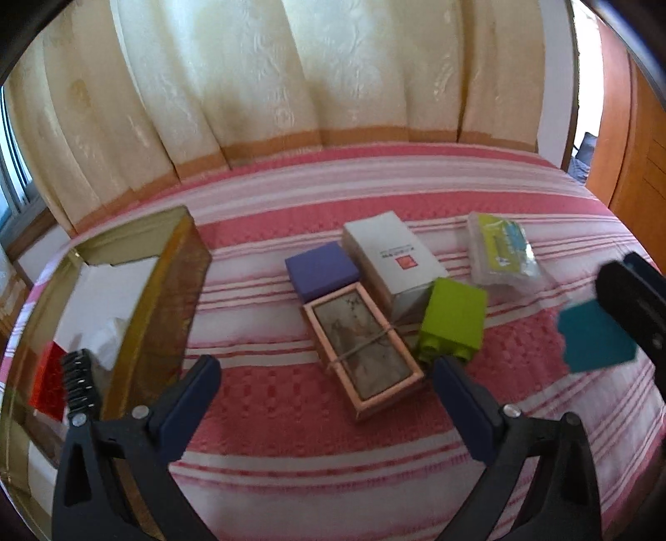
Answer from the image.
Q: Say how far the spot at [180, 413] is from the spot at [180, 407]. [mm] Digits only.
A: 2
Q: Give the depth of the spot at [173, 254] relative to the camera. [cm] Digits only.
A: 14.6
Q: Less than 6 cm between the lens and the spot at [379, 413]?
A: no
